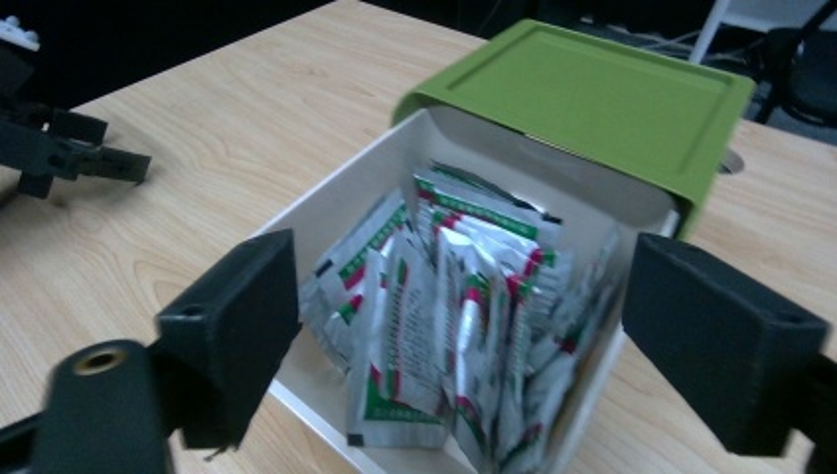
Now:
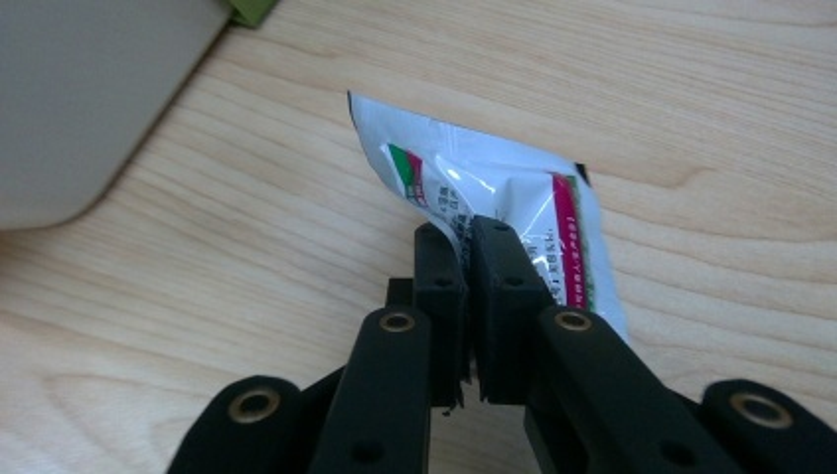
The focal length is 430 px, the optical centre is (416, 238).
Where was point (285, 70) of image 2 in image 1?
[619, 398]
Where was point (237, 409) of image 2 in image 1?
on the gripper
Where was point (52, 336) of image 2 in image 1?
out of view
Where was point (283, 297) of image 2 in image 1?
out of view
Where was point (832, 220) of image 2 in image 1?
out of view
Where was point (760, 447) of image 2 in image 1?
on the gripper
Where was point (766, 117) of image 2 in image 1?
out of view
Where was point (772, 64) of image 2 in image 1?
out of view
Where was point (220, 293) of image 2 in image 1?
out of view
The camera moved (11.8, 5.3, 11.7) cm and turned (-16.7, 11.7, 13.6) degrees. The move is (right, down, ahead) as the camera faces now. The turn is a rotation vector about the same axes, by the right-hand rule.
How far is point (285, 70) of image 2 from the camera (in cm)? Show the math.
In image 1: (619, 398)
Lens distortion: small
With the camera's turn undone = (619, 398) rotated by (16.7, -11.7, -13.6) degrees = (527, 225)
Parallax in x = 527 - 285 = 242 px
Pixels from centre = 527 - 416 = 111 px
Depth = (focal length * move right - pixels from centre * move ahead) / parallax = (430 * 11.8 - 111 * 11.7) / 242 = (5074 - 1298.7) / 242 = 3775.3 / 242 = 15.6 cm
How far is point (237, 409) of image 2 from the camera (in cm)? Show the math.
In image 1: it moves with the camera, so can't triangulate
Estimated depth ~ 5.7 cm
